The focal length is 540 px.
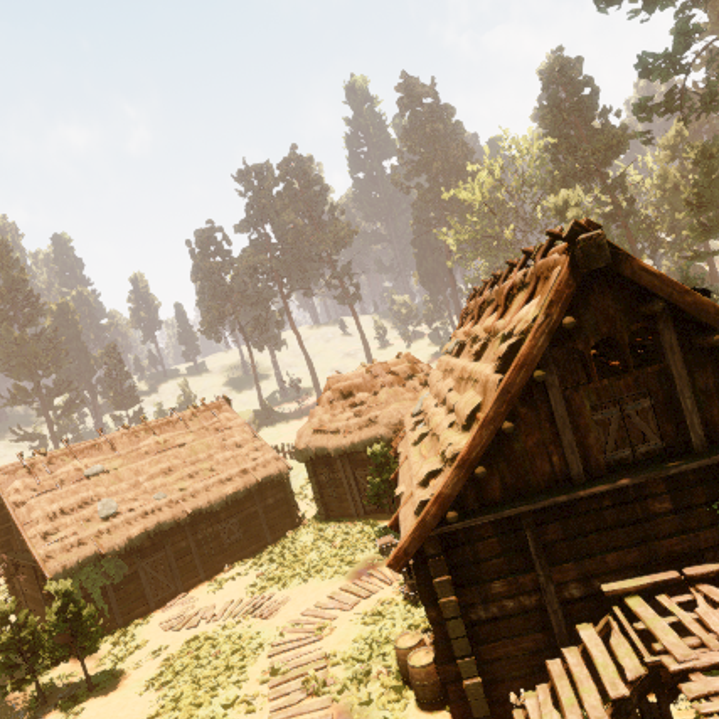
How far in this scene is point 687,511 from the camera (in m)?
9.26

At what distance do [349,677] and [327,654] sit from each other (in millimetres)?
1430

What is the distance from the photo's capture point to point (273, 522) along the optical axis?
91.5 feet

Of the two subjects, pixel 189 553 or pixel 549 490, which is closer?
pixel 549 490

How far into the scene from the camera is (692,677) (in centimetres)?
654

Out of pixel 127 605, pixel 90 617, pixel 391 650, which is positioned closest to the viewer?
pixel 391 650

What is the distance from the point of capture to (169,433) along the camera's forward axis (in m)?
28.1

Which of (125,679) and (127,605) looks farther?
(127,605)

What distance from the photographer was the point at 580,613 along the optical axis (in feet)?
30.9

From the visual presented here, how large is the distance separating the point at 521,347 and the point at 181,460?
2180 cm

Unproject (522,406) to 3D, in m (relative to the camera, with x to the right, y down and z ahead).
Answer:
(2.91, 0.87, 9.73)

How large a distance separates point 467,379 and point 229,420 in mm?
20856

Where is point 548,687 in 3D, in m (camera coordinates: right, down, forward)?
(3.02, 5.30, 8.57)

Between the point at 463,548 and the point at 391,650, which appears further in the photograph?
the point at 391,650

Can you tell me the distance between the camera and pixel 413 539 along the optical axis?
9355 mm

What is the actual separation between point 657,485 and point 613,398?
5.32 feet

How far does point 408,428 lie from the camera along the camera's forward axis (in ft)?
59.4

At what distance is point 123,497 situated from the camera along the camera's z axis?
2375cm

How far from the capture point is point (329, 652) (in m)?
13.5

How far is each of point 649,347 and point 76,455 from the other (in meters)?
24.0

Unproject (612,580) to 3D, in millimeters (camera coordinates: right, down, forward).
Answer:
(4367, 3848, 9362)

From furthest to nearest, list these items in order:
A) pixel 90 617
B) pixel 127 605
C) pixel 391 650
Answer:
pixel 127 605 → pixel 90 617 → pixel 391 650

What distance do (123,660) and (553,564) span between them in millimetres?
16172
